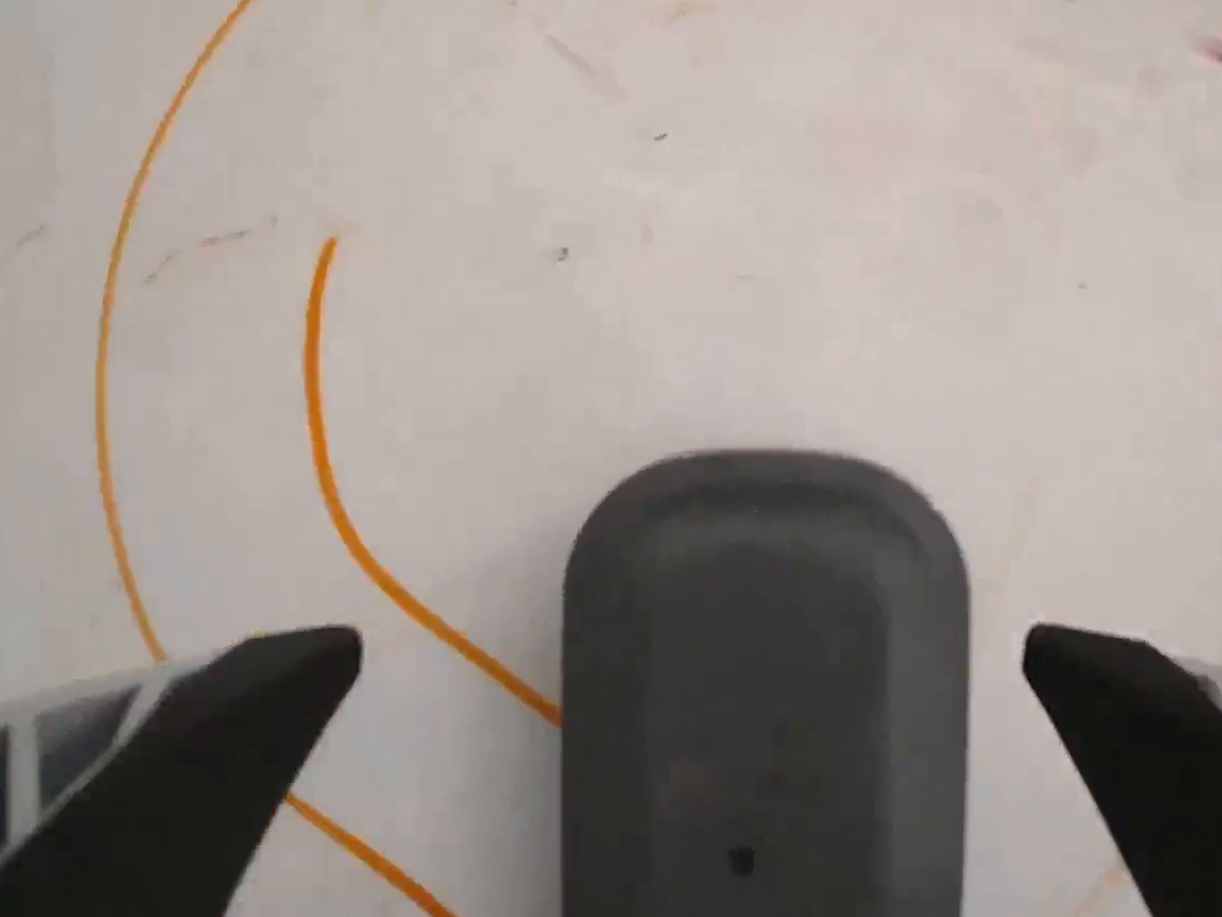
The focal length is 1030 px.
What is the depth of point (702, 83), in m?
0.169
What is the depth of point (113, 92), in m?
0.173
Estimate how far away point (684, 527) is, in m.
0.146
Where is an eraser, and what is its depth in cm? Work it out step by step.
Pixel: (765, 836)
Edges: (561, 838), (965, 843)
Size in pixels = √((965 − 561)² + (843 − 838)²) = 404 px
Actual size ≈ 6.0 cm
Depth = focal length × actual size ÷ size in pixels = 1030 × 6.0 ÷ 404 = 15.3 cm
